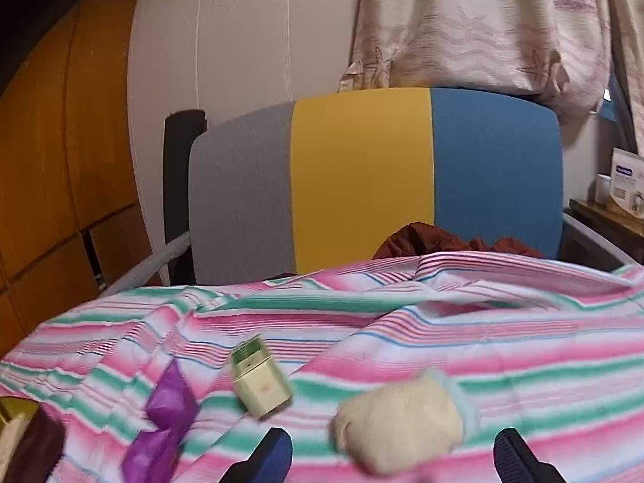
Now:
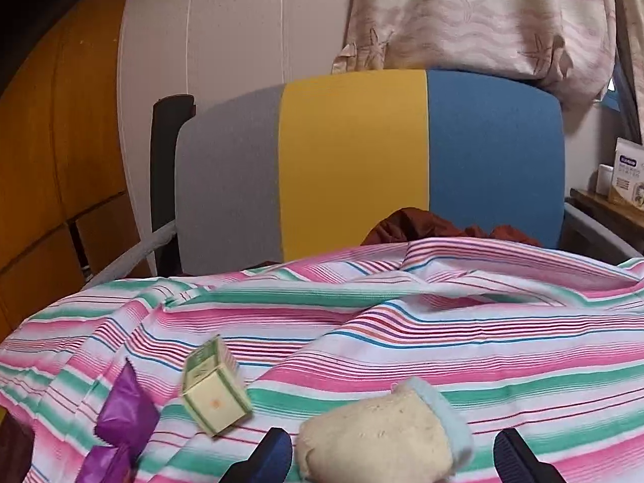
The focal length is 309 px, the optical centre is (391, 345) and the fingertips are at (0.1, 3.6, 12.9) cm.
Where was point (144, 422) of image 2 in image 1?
[187, 412]
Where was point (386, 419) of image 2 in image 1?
[409, 397]
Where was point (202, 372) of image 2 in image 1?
[252, 362]
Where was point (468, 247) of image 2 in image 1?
[473, 260]
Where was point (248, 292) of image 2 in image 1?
[276, 299]
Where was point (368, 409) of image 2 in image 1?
[394, 391]
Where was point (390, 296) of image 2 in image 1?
[405, 303]
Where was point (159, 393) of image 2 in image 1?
[198, 388]
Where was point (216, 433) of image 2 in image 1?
[261, 416]
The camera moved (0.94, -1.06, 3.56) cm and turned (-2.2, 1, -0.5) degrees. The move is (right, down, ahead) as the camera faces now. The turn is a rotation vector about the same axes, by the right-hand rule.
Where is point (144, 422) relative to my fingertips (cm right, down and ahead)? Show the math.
In image 1: (187, 412)
Lens distortion: too large to triangulate
Depth by eye ≈ 15.0 cm
Right of the camera ≈ -16.2 cm
Down from the camera ≈ 5.1 cm
From the fingertips = (right, down, depth) − fingertips = (-16.2, 5.1, 15.0) − (0.1, 3.6, 12.9) = (-16.3, 1.5, 2.1) cm
Between the fingers? no
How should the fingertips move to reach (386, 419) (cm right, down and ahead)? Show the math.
In image 1: (409, 397)
Lens distortion: small
Without the rotation = (409, 397) rotated by (2.2, -1, 0.5) degrees = (403, 385)
Parallax in y = 385 − 419 = -34 px
Pixels from centre = 385 − 345 = 40 px
Depth = (focal length × move down − pixels from centre × move ahead) ÷ parallax = (309 × (-1.06) − 40 × 3.56) ÷ (-34) = (-327.54 − 142.4) ÷ (-34) = -469.94 ÷ (-34) = 13.8 cm
Right of the camera = (x − centre x) × depth ÷ focal length = (386 − 391) × 13.8 ÷ 309 = -0.2 cm
Down from the camera = (y − centre y) × depth ÷ focal length = (419 − 345) × 13.8 ÷ 309 = 3.3 cm
From the fingertips = (right, down, depth) − fingertips = (-0.2, 3.3, 13.8) − (0.1, 3.6, 12.9) = (-0.3, -0.3, 0.9) cm
Between the fingers? maybe
